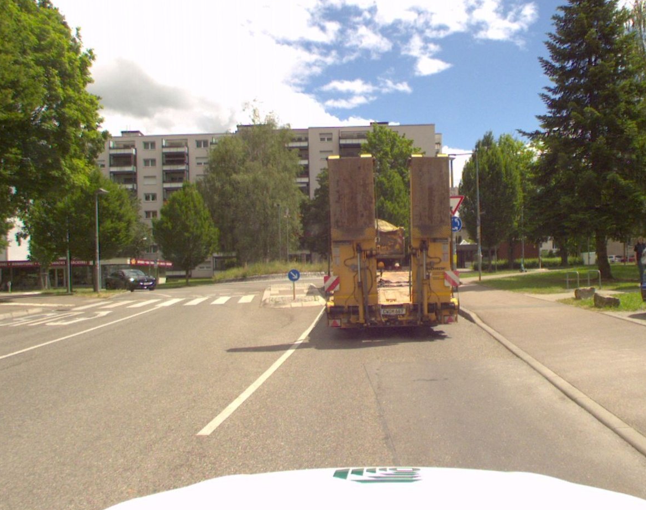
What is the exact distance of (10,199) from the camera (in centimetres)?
2833

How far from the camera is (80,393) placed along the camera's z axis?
6.67m

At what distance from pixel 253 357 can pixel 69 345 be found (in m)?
4.35

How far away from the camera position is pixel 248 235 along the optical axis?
6397cm

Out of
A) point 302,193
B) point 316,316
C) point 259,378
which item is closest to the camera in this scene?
point 259,378

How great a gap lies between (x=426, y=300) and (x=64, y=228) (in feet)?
92.9

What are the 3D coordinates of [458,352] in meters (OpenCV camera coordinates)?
(2.25, 1.56, 8.51)

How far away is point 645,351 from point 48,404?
25.4ft

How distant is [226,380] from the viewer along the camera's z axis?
7069mm

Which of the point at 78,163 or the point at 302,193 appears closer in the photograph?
the point at 78,163

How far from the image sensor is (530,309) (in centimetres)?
1318

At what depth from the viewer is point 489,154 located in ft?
122

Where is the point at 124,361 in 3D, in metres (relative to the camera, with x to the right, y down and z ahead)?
(-3.10, 1.68, 8.84)

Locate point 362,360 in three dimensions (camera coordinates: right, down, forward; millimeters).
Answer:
(650, 1586, 8099)

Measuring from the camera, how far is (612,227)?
2067 centimetres

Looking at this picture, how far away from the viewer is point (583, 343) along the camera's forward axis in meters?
8.42

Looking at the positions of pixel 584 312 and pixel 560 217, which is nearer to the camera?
pixel 584 312

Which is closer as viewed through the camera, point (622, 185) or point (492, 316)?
point (492, 316)

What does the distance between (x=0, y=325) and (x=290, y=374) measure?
446 inches

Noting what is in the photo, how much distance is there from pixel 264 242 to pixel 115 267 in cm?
1893

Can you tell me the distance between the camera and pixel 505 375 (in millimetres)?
6668

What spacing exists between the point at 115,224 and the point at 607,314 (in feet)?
89.1

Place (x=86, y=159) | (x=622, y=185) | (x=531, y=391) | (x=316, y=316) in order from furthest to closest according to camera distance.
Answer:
1. (x=86, y=159)
2. (x=622, y=185)
3. (x=316, y=316)
4. (x=531, y=391)
